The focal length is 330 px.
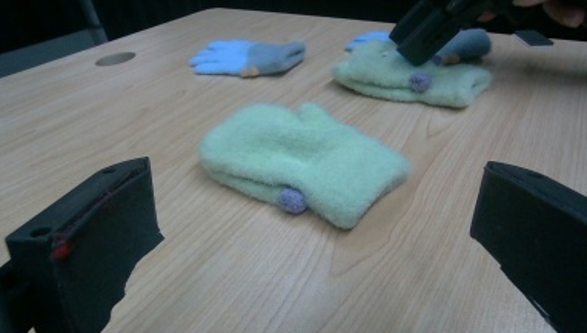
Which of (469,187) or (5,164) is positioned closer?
(469,187)

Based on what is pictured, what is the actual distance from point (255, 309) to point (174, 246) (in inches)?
2.22

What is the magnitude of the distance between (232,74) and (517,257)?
0.995 ft

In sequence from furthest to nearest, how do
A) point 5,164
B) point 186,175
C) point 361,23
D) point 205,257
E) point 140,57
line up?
point 361,23 > point 140,57 > point 5,164 > point 186,175 > point 205,257

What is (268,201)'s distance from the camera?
7.35 inches

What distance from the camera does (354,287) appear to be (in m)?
0.143

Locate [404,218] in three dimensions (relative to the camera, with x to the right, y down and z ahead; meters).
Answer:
(0.056, 0.026, 0.172)

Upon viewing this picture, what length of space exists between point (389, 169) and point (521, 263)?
0.105 meters

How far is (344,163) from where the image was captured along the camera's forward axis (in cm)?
18.2

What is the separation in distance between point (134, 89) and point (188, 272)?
244 mm

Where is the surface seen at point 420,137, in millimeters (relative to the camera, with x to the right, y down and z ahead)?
(86, -20, 228)

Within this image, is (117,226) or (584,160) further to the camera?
(584,160)

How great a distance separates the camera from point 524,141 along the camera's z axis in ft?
0.709

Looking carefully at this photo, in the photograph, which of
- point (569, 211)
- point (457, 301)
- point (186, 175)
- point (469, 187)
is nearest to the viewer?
point (569, 211)

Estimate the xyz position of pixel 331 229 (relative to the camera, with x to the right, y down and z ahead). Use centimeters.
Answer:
(1.9, 3.2, 16.9)

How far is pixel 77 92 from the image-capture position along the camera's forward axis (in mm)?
337

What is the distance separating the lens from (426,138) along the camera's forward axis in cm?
22.6

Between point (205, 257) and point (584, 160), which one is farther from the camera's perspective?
point (584, 160)

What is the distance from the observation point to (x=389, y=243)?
0.160 m

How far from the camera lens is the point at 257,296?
5.60 inches

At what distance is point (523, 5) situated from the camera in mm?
226

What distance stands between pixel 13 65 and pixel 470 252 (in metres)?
1.761

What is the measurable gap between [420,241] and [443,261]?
1.4 cm
